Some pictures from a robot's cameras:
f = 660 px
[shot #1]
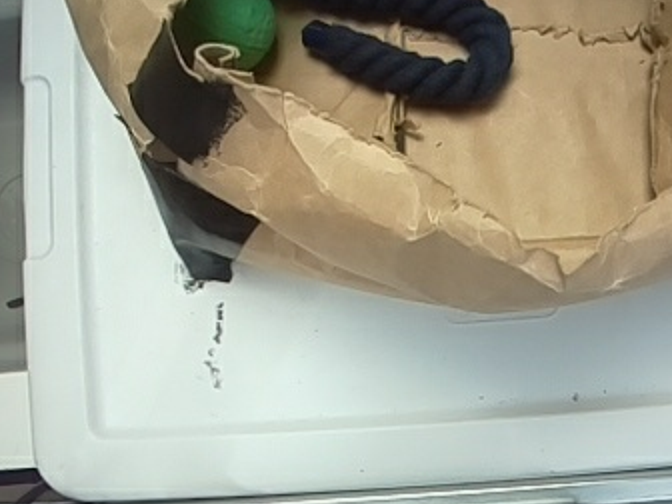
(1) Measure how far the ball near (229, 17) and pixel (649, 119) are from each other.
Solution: 16.9 cm.
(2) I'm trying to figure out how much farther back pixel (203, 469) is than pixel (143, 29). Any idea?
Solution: 9.0 cm.
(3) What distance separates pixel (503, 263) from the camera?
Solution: 15.2 cm.
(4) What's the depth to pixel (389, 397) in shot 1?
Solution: 25.8 cm.
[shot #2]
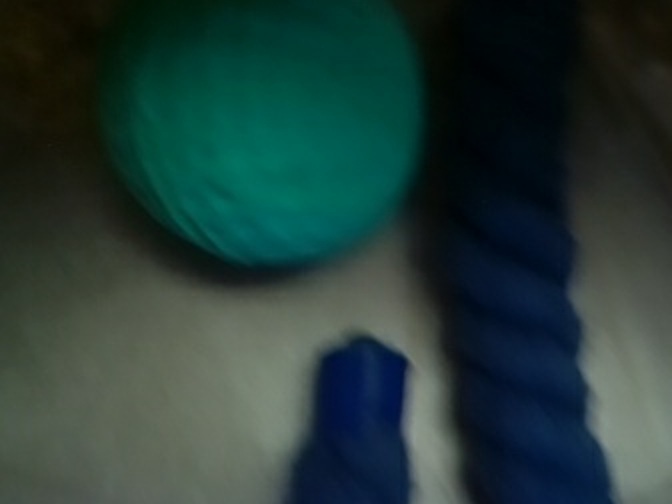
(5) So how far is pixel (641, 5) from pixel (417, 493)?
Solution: 8.1 cm.
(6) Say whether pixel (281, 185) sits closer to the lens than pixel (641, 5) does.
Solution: Yes.
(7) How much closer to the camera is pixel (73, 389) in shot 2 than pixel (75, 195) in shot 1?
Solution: 21.3 cm.
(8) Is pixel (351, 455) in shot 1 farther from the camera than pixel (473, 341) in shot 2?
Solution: Yes.
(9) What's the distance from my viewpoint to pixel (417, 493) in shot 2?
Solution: 7.9 cm.
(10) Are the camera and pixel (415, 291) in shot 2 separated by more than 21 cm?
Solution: No.
